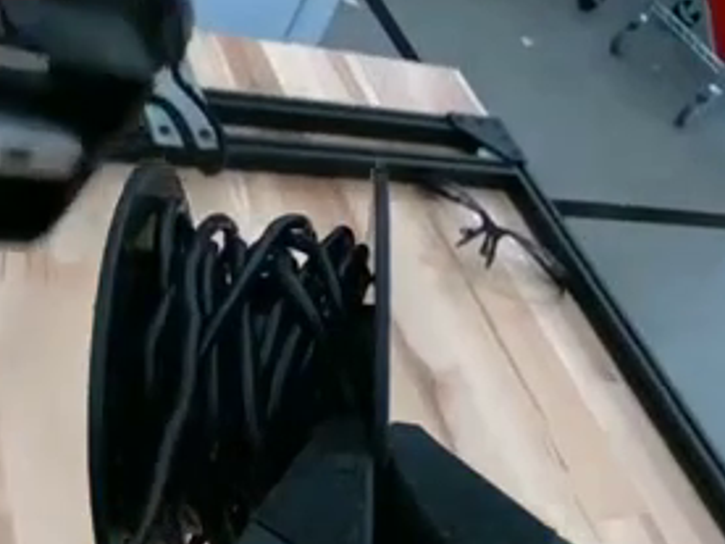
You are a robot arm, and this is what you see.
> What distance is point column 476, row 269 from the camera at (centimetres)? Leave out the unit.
67
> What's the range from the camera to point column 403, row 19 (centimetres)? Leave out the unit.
284
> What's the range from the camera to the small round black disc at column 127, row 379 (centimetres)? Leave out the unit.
12
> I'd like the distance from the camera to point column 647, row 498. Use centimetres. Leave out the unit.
57
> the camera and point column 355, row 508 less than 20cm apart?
yes
